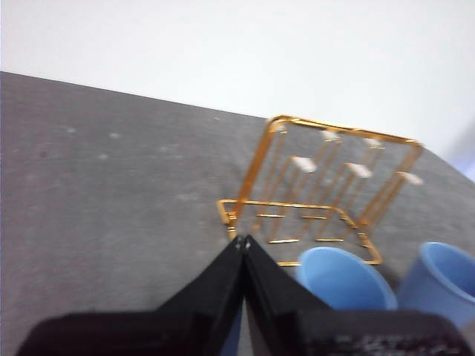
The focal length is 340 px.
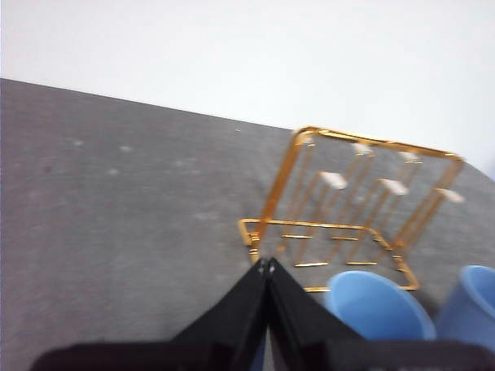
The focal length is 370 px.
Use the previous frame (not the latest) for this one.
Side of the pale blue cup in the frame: right.
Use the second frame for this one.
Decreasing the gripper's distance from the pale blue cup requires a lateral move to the right.
